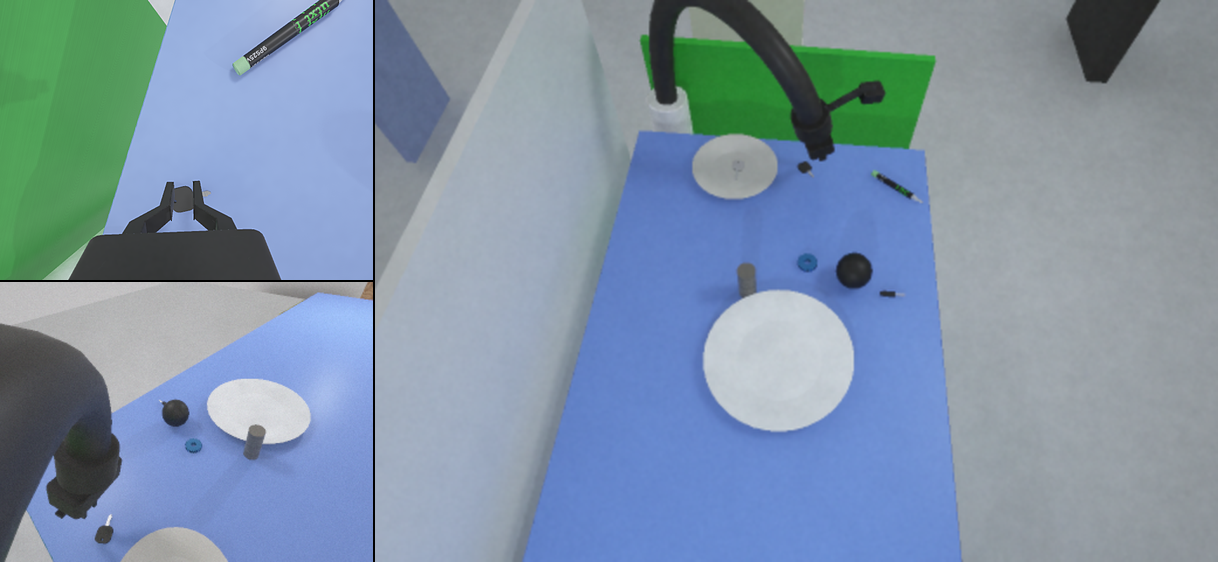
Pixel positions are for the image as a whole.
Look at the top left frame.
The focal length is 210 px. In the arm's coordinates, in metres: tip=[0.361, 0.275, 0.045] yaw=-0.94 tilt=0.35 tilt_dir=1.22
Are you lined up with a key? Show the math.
Key: pixel (185, 199)
Where the gripper would land: (193, 174)
Error right in the picture ≈ -0.009 m
Error up in the picture ≈ -0.027 m
Picture right, in the arm's axes = (cos(yaw), sin(yaw)) = (cos(-0.94), sin(-0.94)) = (0.590, -0.808)
Picture up, in the arm's axes = (-sin(yaw), cos(yaw)) = (0.808, 0.590)
Move = error right × picture right + error up × picture up = -0.009 × (0.590, -0.808) + (-0.027) × (0.808, 0.590) = (-0.027, -0.009) m
New position = tip + move = (0.361, 0.275) + (-0.027, -0.009) = (0.334, 0.266) m
Length of the move = √((-0.027)² + (-0.009)²) = 0.028 m
Lined up (within 0.02 m)? 0.028 ≥ 0.02, so no
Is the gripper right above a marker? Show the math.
Marker: pixel (284, 34)
Where the gripper would land: (193, 174)
Error right in the picture ≈ 0.088 m
Error up in the picture ≈ 0.130 m
Picture right, in the arm's axes = (cos(yaw), sin(yaw)) = (cos(-0.94), sin(-0.94)) = (0.590, -0.808)
Picture up, in the arm's axes = (-sin(yaw), cos(yaw)) = (0.808, 0.590)
Move = error right × picture right + error up × picture up = 0.088 × (0.590, -0.808) + 0.130 × (0.808, 0.590) = (0.157, 0.006) m
New position = tip + move = (0.361, 0.275) + (0.157, 0.006) = (0.518, 0.281) m
Length of the move = √(0.157² + 0.006²) = 0.157 m
Lined up (within 0.02 m)? 0.157 ≥ 0.02, so no
